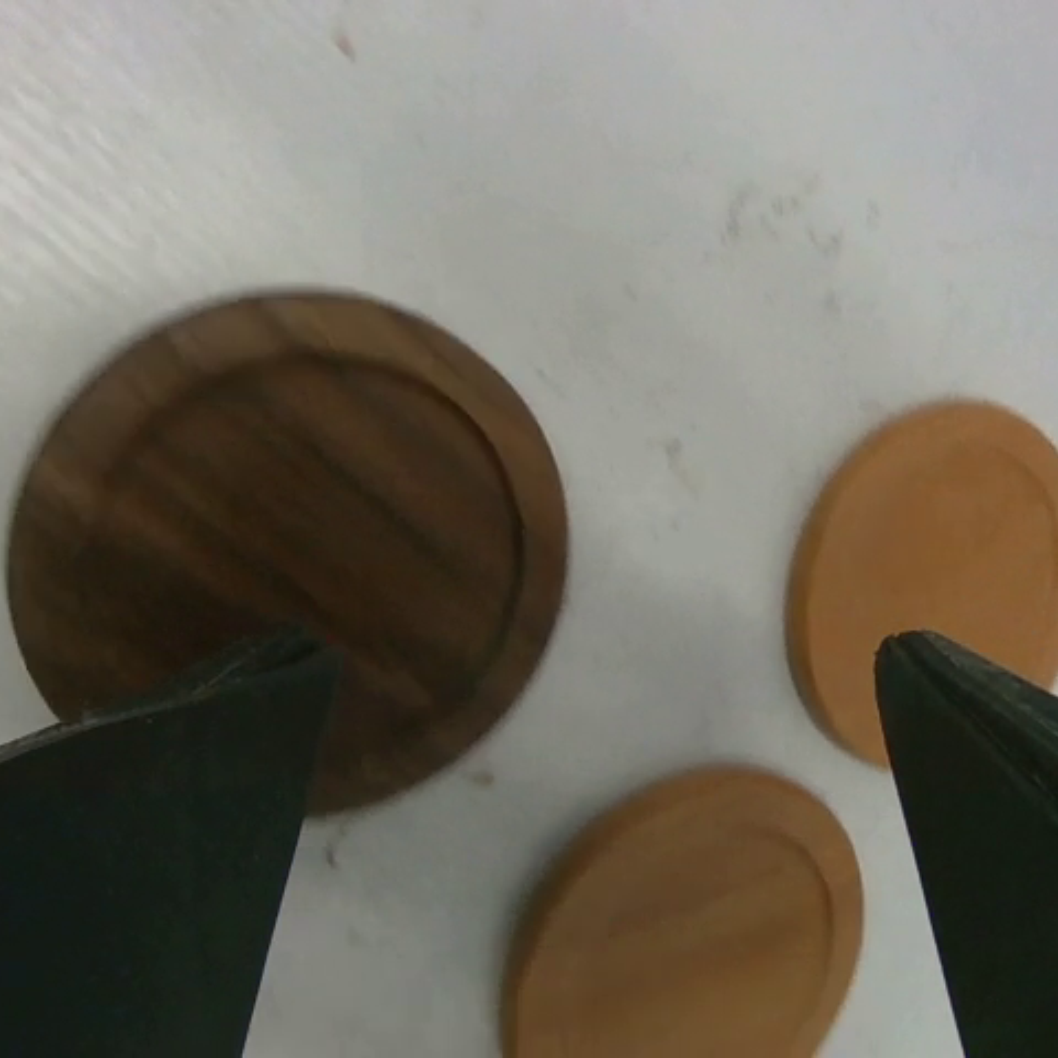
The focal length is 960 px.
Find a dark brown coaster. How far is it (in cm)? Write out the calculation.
Location: (292, 472)
Edges: (44, 442), (546, 634)
Size in pixels = sqrt((546 - 44)^2 + (634 - 442)^2) = 537 px
Actual size ≈ 8.8 cm
Depth = focal length * actual size / size in pixels = 960 * 8.8 / 537 = 15.7 cm
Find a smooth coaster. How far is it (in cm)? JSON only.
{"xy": [940, 549], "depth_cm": 22.3}
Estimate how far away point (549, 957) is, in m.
0.190
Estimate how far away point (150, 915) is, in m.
0.091
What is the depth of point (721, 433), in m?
0.198
